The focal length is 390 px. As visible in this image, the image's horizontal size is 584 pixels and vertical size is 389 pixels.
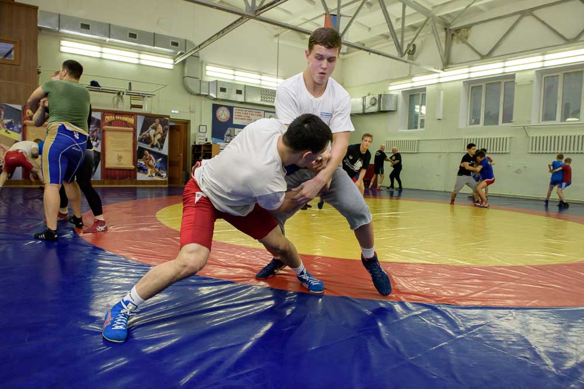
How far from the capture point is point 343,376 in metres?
1.47

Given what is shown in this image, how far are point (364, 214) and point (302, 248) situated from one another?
1470 mm

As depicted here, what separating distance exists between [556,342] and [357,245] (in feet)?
7.26

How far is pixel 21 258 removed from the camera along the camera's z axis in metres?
2.90

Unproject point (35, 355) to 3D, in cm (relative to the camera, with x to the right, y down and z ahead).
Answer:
(-101, 64, 153)

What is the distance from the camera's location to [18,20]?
10.8 m

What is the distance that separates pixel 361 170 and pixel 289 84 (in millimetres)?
4878

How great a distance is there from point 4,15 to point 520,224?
13418 mm

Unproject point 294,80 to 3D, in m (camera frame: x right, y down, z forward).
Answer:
(0.02, -0.70, 2.38)

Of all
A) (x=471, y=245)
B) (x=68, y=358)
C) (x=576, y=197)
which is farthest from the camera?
(x=576, y=197)

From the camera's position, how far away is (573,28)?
36.5 feet

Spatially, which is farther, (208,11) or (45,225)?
(208,11)

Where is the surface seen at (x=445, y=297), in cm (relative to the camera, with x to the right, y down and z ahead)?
(96, 64, 242)

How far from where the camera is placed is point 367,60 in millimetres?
17156

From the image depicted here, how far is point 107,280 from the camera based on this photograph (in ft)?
8.15

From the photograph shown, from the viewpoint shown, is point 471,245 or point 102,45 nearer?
point 471,245

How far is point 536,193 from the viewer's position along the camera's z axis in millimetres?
12188

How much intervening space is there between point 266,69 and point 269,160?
15.4 metres

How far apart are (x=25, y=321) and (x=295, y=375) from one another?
1330mm

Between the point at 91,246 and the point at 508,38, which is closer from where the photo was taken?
the point at 91,246

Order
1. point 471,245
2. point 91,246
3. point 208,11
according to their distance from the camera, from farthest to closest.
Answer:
point 208,11 → point 471,245 → point 91,246

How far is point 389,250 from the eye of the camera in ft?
12.2

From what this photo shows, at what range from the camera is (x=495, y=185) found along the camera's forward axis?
13234 mm
